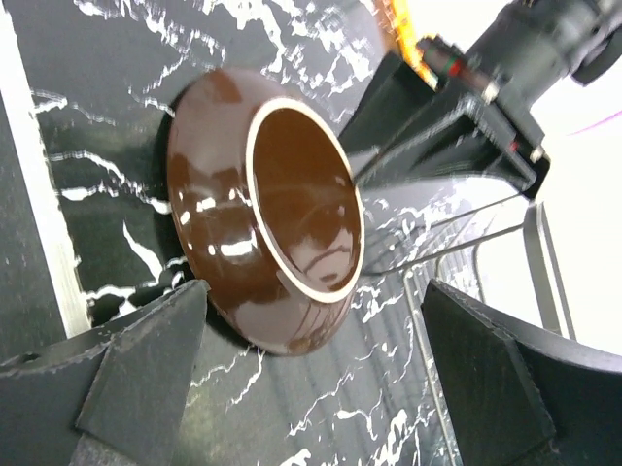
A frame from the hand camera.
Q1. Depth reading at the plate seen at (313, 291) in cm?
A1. Maybe 17.5 cm.

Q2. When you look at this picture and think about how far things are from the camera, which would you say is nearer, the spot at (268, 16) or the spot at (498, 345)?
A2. The spot at (498, 345) is the nearer one.

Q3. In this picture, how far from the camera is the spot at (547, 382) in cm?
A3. That's 6.8 cm.

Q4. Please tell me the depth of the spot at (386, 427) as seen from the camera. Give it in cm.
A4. Roughly 26.4 cm.

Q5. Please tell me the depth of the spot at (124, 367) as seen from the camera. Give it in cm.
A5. 8.7 cm, roughly.

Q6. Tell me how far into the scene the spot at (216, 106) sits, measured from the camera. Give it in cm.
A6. 16.4 cm or so.

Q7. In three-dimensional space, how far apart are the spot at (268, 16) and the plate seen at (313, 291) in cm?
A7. About 18.8 cm, straight-line.

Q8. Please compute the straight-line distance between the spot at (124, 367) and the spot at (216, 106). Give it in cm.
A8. 11.6 cm or so.

